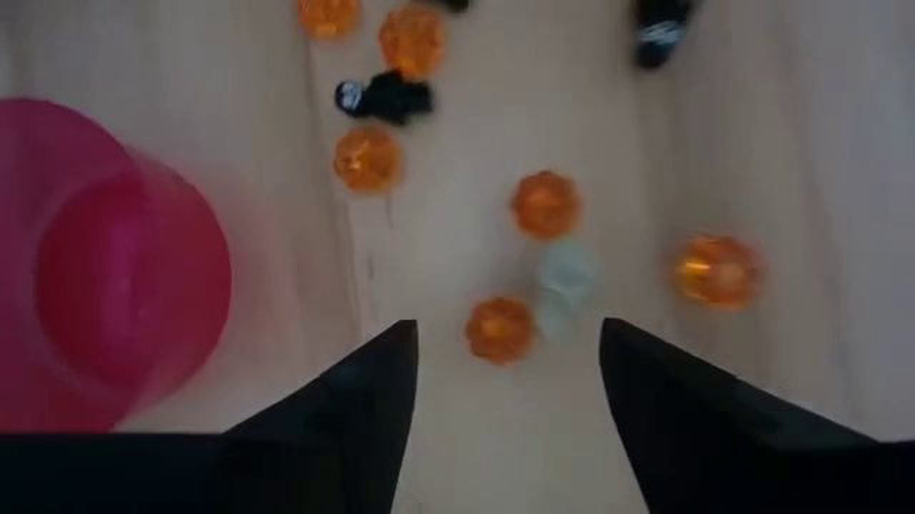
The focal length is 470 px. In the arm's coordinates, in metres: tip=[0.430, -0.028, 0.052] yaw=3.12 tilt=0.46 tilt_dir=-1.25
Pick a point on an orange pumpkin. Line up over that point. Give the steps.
Orange pumpkin: at (499, 327)
Spot straight below the gripper: (518, 324)
Error right in the image ≈ -0.007 m
Error up in the image ≈ -0.001 m
Image right, in the arm's axes = (cos(yaw), sin(yaw)) = (cos(3.12), sin(3.12)) = (-1.000, 0.022)
Image up, in the arm's axes = (-sin(yaw), cos(yaw)) = (-0.022, -1.000)
Move = error right · image right + error up · image up = -0.007 · (-1.000, 0.022) + (-0.001) · (-0.022, -1.000) = (0.007, 0.001) m
Goal = tip + move = (0.430, -0.028) + (0.007, 0.001) = (0.437, -0.027) m
Length of the move = √(0.007² + 0.001²) = 0.007 m
Already lined up (within 0.02 m)? 0.007 < 0.02, so yes
